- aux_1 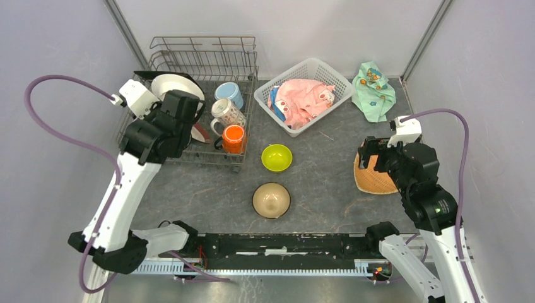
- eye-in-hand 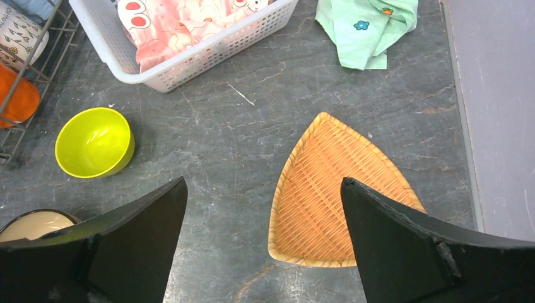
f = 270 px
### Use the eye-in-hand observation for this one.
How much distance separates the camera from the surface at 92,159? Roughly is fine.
Roughly 44 cm from the viewpoint.

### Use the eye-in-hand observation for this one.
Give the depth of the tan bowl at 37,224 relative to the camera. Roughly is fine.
Close to 37 cm.

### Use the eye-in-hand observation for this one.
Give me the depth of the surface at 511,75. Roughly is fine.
Roughly 40 cm.

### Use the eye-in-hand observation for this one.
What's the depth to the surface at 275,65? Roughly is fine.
Maybe 50 cm.

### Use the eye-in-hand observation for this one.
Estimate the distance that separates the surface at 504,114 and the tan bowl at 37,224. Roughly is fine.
Just about 70 cm.

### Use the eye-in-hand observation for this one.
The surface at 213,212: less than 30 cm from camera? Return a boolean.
False

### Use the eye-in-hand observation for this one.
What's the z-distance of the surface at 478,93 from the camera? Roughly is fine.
Maybe 47 cm.

